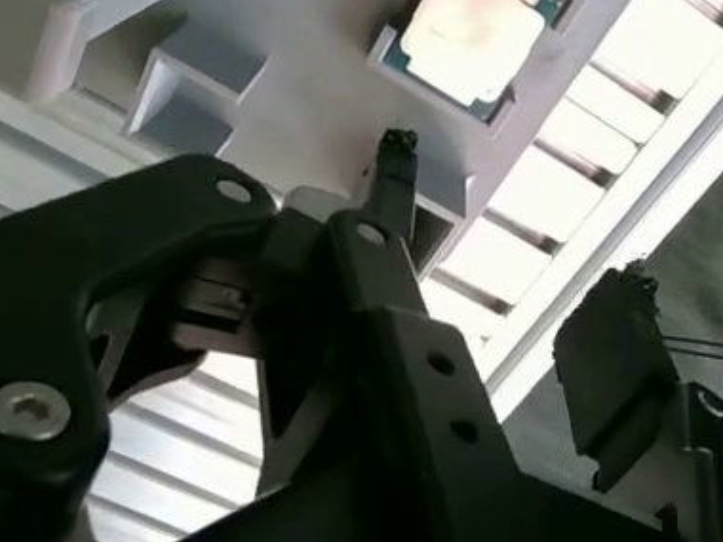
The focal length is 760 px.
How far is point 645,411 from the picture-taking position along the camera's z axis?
0.12 m

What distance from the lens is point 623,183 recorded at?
12.63 inches

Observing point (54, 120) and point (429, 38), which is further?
point (54, 120)

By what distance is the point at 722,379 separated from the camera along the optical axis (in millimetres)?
1284

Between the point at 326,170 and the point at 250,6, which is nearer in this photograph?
the point at 250,6

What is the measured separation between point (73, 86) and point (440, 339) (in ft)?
0.93

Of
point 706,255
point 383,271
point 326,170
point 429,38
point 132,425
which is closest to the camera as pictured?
point 383,271

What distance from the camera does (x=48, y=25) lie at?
0.17 m

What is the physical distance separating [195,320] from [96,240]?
0.067 feet

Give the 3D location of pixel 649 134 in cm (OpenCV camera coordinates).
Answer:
(12.1, -5.8, 30.9)

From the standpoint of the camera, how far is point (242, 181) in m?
0.11

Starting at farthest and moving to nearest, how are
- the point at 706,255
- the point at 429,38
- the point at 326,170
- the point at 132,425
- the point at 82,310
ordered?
the point at 706,255, the point at 132,425, the point at 326,170, the point at 429,38, the point at 82,310

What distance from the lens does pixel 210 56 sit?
0.943ft

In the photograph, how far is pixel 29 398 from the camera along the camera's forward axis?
0.07 metres

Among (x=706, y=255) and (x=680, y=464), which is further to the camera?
(x=706, y=255)

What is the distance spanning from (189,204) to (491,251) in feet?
0.84

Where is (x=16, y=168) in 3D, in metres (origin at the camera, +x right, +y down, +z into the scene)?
(-0.152, -0.045, 0.352)

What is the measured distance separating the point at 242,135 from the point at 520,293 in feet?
0.48

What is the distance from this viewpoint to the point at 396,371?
83mm

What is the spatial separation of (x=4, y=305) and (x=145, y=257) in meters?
0.02

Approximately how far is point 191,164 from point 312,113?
0.685ft

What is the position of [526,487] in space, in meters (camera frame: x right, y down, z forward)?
(0.017, 0.022, 0.075)

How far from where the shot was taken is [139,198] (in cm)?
10.0
